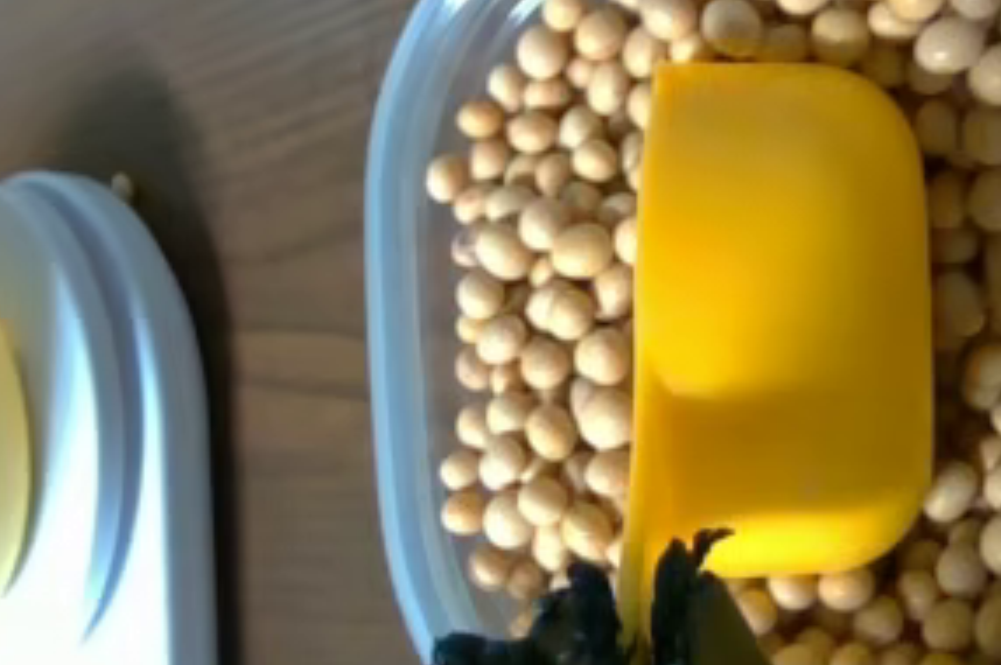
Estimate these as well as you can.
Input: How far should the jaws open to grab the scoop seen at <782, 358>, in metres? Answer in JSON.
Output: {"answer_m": 0.033}
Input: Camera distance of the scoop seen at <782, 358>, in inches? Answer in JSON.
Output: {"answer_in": 4.8}
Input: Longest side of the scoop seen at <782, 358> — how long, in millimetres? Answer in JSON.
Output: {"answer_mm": 57}
